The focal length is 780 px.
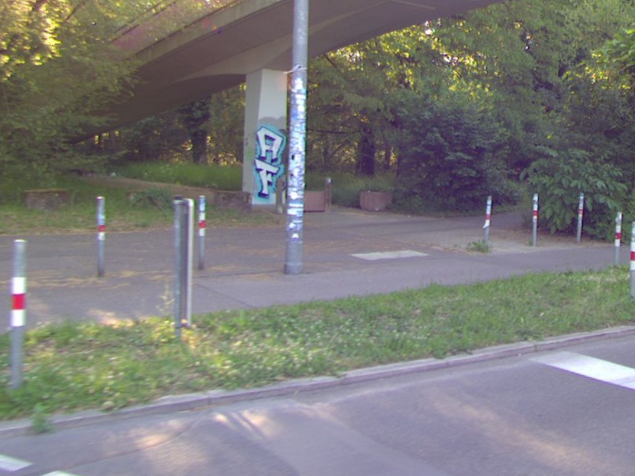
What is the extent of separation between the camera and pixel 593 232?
607 inches

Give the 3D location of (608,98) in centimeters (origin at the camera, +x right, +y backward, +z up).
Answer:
(644, -1541, 280)

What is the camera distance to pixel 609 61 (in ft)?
56.3

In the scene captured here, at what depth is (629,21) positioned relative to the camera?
21042 millimetres

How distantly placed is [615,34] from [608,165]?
737 cm

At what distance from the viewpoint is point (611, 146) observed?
1546cm

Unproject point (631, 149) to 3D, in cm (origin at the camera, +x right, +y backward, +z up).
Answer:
(702, -1559, 179)

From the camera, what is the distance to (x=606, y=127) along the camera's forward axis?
52.3 feet

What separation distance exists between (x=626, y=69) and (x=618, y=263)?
742cm

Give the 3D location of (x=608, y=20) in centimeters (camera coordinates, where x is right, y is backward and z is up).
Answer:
(863, -2042, 586)

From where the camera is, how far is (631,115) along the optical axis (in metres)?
15.9

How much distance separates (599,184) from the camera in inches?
591

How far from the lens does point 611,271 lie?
33.4 ft

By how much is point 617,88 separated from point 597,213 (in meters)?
2.61

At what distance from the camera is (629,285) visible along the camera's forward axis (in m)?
8.76
